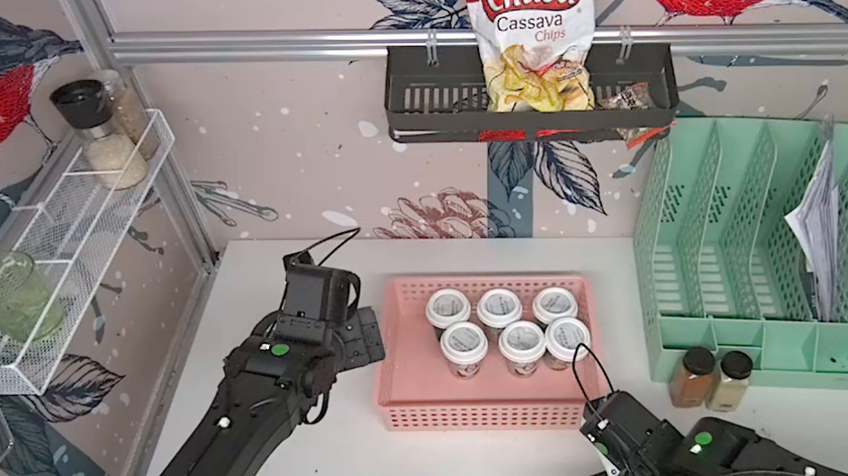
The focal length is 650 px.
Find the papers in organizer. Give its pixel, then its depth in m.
(815, 217), 0.908 m
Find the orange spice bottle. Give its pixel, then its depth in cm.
(694, 385), 95.9 cm
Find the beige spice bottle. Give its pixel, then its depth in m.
(727, 390), 0.964 m
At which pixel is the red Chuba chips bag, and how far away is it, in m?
(537, 51), 0.859 m
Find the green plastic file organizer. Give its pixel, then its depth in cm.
(721, 267), 119.8 cm
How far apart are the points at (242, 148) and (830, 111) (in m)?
0.992
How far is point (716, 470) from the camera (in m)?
0.568
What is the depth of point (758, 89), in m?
1.053
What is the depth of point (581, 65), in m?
0.886
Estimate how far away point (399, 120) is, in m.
0.911
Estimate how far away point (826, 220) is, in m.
0.914
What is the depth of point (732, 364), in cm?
97.3
